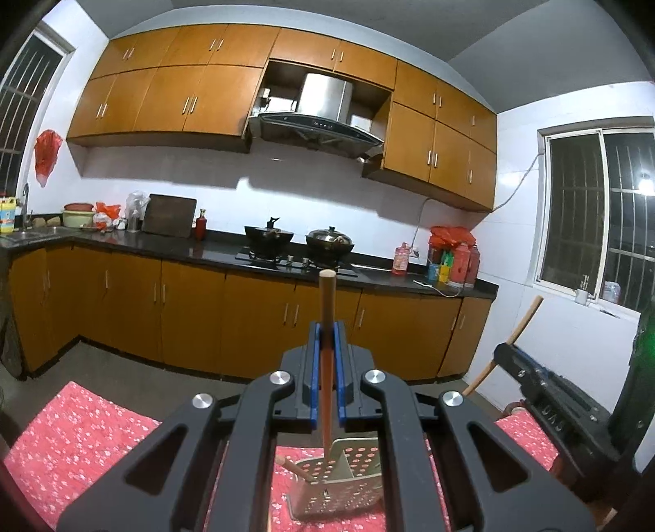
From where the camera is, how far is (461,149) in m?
1.61

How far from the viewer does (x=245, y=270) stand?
4.100 feet

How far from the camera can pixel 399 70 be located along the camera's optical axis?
4.573 feet

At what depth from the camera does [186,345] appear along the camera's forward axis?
1249 millimetres

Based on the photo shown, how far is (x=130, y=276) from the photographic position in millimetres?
1099

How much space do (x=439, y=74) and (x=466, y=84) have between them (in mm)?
299

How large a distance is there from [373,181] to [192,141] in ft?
4.56

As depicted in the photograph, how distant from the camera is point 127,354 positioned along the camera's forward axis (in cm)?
121.1

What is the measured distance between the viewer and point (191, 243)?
1.48 m

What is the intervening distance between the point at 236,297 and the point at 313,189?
0.99 meters

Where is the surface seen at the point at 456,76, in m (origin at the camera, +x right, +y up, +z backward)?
(1.127, 1.659, -1.495)

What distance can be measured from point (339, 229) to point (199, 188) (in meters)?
1.10

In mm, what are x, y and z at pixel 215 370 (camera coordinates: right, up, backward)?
(-664, -621, -1317)

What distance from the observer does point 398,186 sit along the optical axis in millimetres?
1921

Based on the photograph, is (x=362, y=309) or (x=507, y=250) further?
(x=507, y=250)

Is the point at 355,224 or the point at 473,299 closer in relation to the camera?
the point at 473,299
